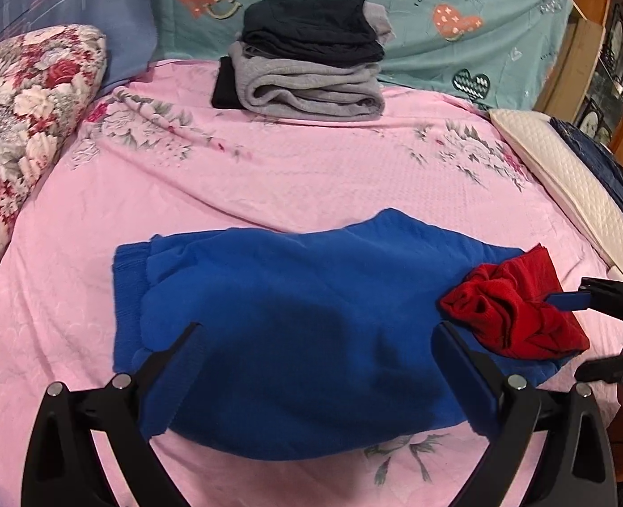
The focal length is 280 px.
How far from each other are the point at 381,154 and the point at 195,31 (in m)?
0.492

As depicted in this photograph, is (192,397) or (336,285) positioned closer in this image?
(192,397)

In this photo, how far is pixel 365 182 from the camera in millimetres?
328

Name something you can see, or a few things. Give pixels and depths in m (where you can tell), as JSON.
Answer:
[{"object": "teal pillow", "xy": [453, 28], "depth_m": 0.443}, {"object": "white pillow", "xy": [578, 185]}, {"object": "floral pillow", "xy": [10, 140]}, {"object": "pink bedsheet", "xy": [274, 176], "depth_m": 0.304}]

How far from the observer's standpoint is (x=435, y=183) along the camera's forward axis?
0.361 meters

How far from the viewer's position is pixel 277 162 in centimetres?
32.1

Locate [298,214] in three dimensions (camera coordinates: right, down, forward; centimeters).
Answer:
(-1.4, -3.9, 27.6)

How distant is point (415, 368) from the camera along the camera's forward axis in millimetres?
170

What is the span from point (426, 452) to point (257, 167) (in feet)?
1.063

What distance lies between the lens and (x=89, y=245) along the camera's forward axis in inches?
8.27

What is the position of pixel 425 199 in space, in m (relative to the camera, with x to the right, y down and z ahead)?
(0.147, -0.069, 0.331)

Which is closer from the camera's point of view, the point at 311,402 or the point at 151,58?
the point at 311,402

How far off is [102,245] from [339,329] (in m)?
0.233

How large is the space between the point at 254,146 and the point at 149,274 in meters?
0.229

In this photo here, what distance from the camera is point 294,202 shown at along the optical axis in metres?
0.286

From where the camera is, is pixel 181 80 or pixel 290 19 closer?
pixel 290 19

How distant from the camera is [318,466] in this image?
131mm

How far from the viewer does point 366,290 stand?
20.6cm
